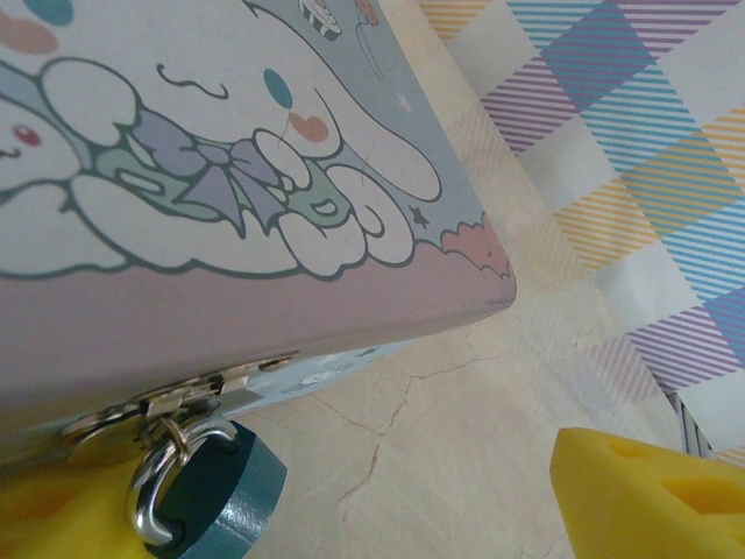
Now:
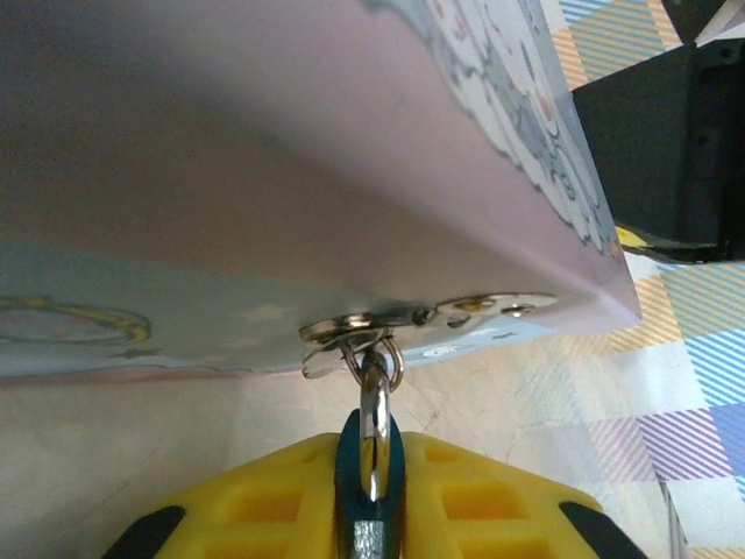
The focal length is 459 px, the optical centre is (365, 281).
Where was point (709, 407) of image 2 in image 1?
[702, 303]
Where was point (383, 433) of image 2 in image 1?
moved
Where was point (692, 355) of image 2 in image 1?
[673, 254]
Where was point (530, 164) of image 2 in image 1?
moved
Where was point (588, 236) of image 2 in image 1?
moved
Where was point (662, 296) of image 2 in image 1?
[628, 199]
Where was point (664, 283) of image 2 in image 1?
[626, 185]
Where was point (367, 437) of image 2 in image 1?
moved
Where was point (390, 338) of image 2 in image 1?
moved
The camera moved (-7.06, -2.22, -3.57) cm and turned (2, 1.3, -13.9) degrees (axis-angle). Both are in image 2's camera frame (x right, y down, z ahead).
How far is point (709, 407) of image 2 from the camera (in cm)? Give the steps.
Match in image 1: (702, 303)
Lens distortion: small
Corrected for the turn = (702, 303) rotated by (-2, -1.3, 13.9) degrees = (671, 397)
Disparity in x = 671 − 709 = -38 px
Pixels from centre = 671 − 365 = 306 px
Depth = (focal length × move right − pixels from centre × move ahead) / disparity = (459 × (-7.06) − 306 × (-3.57)) / (-38) = (-3240.54 − (-1092.42)) / (-38) = -2148.12 / (-38) = 56.5 cm
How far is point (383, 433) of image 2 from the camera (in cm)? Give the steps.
Match in image 1: it moved, so can't triangulate
Estimated depth ≈ 7.0 cm
